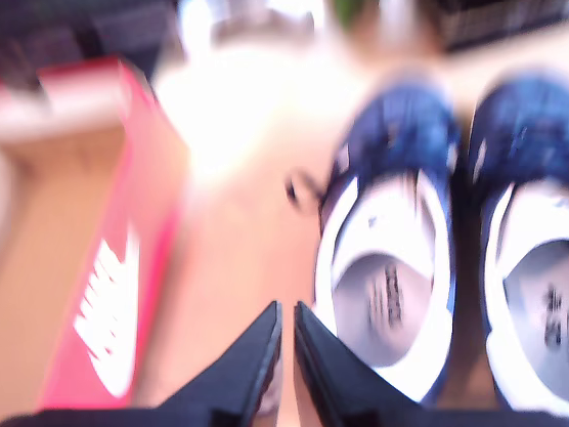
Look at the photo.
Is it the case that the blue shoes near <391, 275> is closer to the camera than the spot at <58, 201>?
Yes
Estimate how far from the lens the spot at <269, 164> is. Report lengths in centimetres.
Around 41.8 cm
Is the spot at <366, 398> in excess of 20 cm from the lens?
No
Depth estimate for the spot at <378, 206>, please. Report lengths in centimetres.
Around 27.0 cm
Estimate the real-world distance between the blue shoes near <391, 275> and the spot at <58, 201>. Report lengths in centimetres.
Around 34.7 cm
